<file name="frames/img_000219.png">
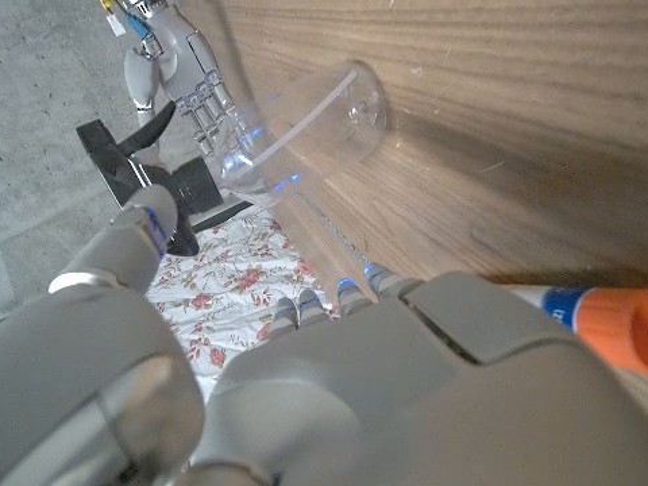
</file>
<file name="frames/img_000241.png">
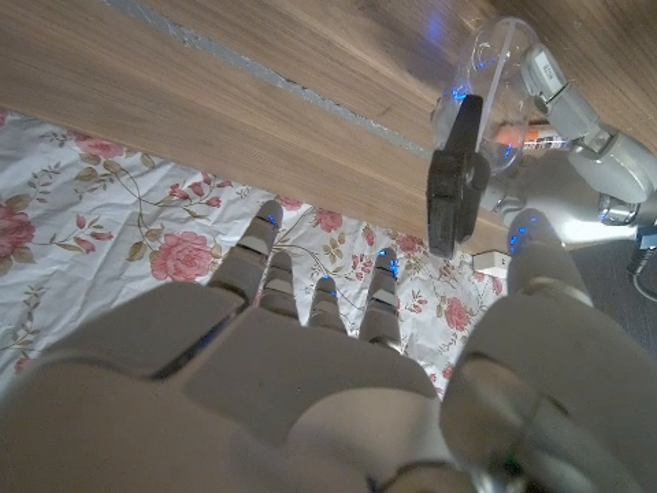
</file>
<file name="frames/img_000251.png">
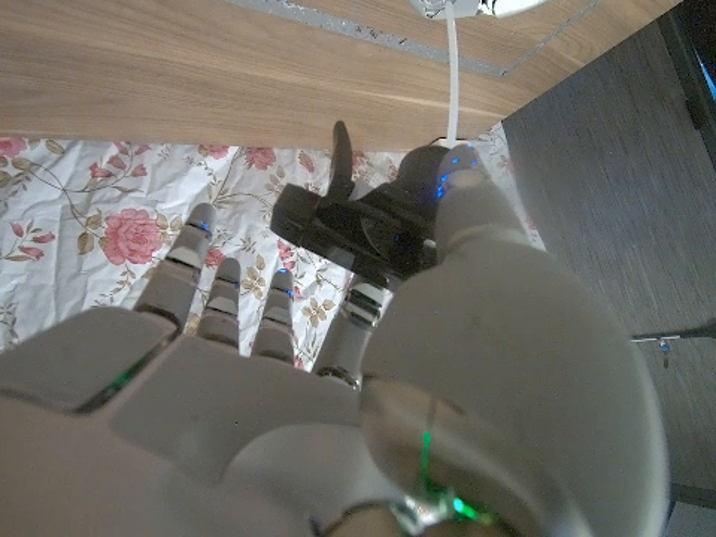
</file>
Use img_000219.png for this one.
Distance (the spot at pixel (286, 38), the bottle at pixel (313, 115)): 151 mm
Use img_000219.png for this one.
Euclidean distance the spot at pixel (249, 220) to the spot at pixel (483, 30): 870 mm
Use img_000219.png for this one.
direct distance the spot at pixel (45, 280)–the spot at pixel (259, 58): 993 mm
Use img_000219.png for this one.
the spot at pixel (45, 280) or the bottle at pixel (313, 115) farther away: The spot at pixel (45, 280)
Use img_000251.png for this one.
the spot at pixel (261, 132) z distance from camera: 580 mm
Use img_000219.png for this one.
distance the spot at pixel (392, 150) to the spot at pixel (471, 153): 69 mm
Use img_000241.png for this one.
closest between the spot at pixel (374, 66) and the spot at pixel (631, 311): The spot at pixel (374, 66)
